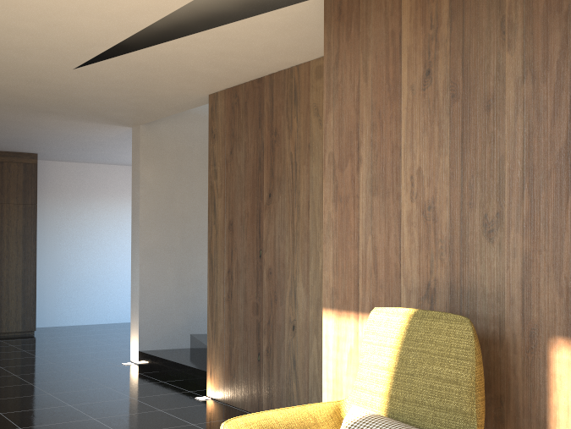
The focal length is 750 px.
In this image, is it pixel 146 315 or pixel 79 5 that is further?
pixel 146 315

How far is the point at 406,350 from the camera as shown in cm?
303

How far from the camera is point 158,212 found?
334 inches

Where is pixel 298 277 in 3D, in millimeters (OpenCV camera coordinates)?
(93, 468, 5526)

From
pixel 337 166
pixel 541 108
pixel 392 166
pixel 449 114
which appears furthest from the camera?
pixel 337 166

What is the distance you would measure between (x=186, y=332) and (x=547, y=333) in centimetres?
621

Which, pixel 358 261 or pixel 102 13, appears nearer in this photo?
pixel 358 261

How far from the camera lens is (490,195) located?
3.07 meters

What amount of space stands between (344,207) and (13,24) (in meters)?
2.37

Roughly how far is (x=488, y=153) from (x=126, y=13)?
2349 mm

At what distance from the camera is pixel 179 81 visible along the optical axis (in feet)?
20.2

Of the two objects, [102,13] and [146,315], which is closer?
[102,13]

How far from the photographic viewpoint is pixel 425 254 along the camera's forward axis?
3.36 m

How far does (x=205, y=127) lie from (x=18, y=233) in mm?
3903

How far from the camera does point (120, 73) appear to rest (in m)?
5.86

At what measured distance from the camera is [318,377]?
529 cm

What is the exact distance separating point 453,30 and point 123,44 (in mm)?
3658

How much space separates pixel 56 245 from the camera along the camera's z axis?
39.7 ft

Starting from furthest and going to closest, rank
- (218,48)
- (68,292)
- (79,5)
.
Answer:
(68,292) > (218,48) > (79,5)

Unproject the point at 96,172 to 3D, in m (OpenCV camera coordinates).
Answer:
(-3.17, -0.71, 12.53)

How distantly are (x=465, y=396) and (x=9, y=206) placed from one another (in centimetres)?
935

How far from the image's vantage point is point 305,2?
4175 millimetres

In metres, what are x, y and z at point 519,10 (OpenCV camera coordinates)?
(0.91, -0.80, 2.98)
